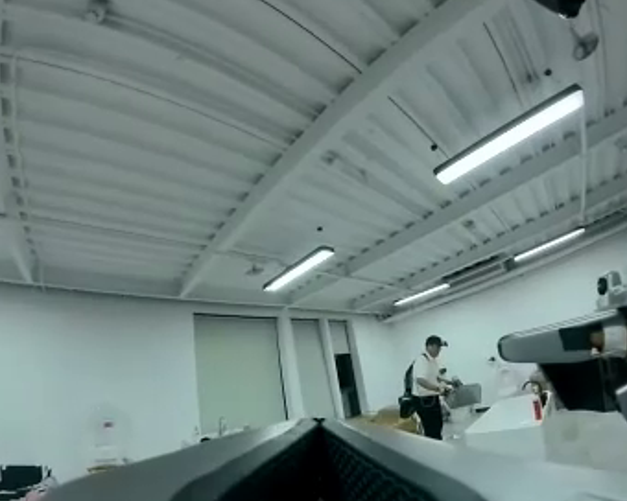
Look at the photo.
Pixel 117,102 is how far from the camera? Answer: 1.37 m
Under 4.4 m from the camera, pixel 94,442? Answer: yes
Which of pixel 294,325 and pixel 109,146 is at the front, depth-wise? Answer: pixel 109,146
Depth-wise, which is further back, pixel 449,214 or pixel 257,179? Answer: pixel 449,214
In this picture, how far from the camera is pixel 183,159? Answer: 1.90 m
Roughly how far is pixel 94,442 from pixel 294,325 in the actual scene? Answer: 3.65 m
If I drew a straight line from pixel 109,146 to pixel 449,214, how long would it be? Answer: 3.25 m
